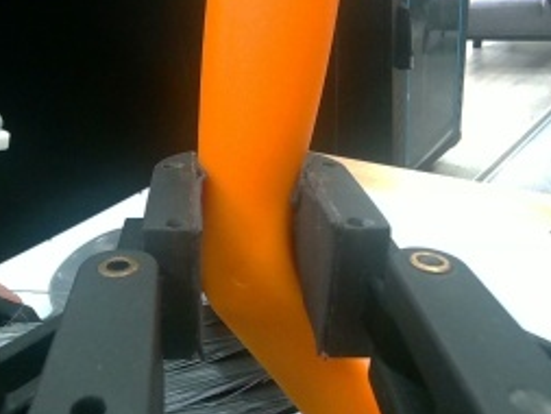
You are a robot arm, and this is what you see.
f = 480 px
(1) Going by depth from the camera, is the surface at <414, 83> the nearer one relative to the surface at <83, 140>? Yes or no?
Solution: No
(2) Going by depth from the camera, is the surface at <279, 242> the nearer one relative to the surface at <33, 171>? Yes or no?
Solution: Yes
(3) Going by depth from the camera, is the surface at <64, 155> the nearer one relative to the surface at <225, 203>? Yes or no?
Solution: No
(4) Has the surface at <57, 290> got more than 0.8 metres of space between it and the camera? Yes or no?
Solution: No
